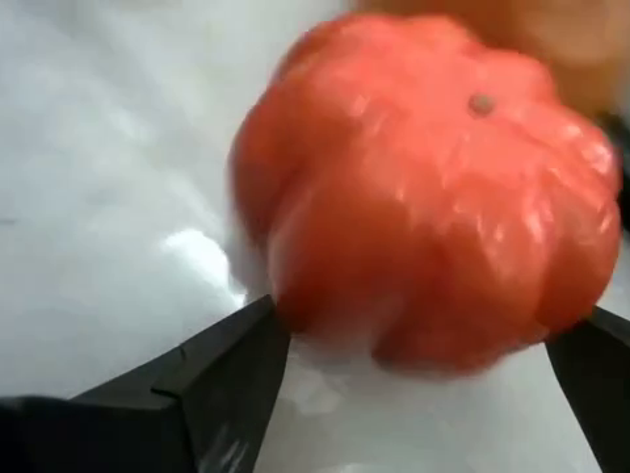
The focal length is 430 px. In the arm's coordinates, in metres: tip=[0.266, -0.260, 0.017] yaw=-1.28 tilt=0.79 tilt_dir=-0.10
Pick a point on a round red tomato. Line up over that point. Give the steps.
Round red tomato: at (431, 243)
Spot straight below the gripper: (416, 311)
Gap right in the image ~ -0.017 m (measured in the arm's xy plane; from this camera angle, the point appears right of the landing spot)
Gap up in the image ~ 0.002 m
Image right, in the arm's axes = (cos(yaw), sin(yaw)) = (cos(-1.28), sin(-1.28)) = (0.287, -0.958)
Image up, in the arm's axes = (-sin(yaw), cos(yaw)) = (0.958, 0.287)
Move = gap right * image right + gap up * image up = -0.017 * (0.287, -0.958) + 0.002 * (0.958, 0.287) = (-0.003, 0.017) m
Goal = tip + move = (0.266, -0.260) + (-0.003, 0.017) = (0.263, -0.243) m
Distance to move = sqrt((-0.003)**2 + 0.017**2) = 0.017 m
Lined up already (within 0.02 m)? 0.017 < 0.02, so yes
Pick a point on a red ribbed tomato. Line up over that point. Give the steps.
Red ribbed tomato: at (431, 210)
Spot straight below the gripper: (416, 311)
Gap right in the image ~ -0.018 m (measured in the arm's xy plane; from this camera angle, the point appears right of the landing spot)
Gap up in the image ~ 0.007 m
Image right, in the arm's axes = (cos(yaw), sin(yaw)) = (cos(-1.28), sin(-1.28)) = (0.287, -0.958)
Image up, in the arm's axes = (-sin(yaw), cos(yaw)) = (0.958, 0.287)
Move = gap right * image right + gap up * image up = -0.018 * (0.287, -0.958) + 0.007 * (0.958, 0.287) = (0.002, 0.019) m
Goal = tip + move = (0.266, -0.260) + (0.002, 0.019) = (0.268, -0.241) m
Distance to move = sqrt(0.002**2 + 0.019**2) = 0.019 m
Lined up already (within 0.02 m)? 0.019 < 0.02, so yes
